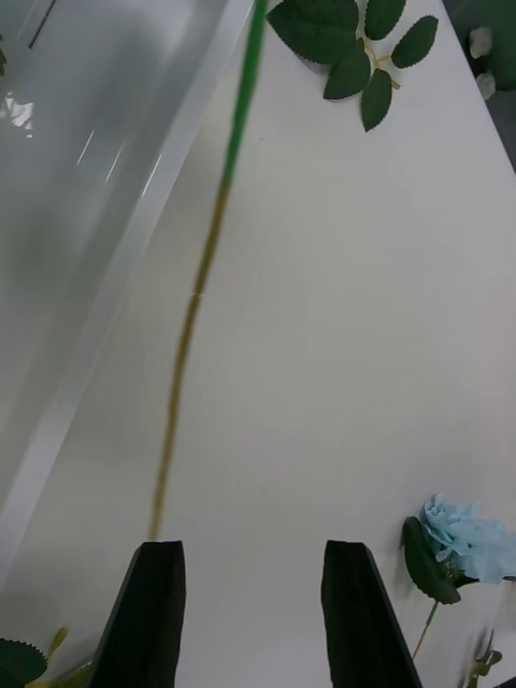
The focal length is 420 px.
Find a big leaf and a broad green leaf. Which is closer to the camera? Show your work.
Big leaf: at (419, 560), depth ~ 44.7 cm
Broad green leaf: at (418, 41), depth ~ 32.7 cm
Depths: 32.7 < 44.7
Closer to the camera: broad green leaf
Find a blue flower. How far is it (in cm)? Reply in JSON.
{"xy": [468, 543], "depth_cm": 45.1}
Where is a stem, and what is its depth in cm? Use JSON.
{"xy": [429, 619], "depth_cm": 55.2}
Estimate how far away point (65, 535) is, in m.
0.22
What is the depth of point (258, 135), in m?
0.27
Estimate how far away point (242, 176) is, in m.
0.27
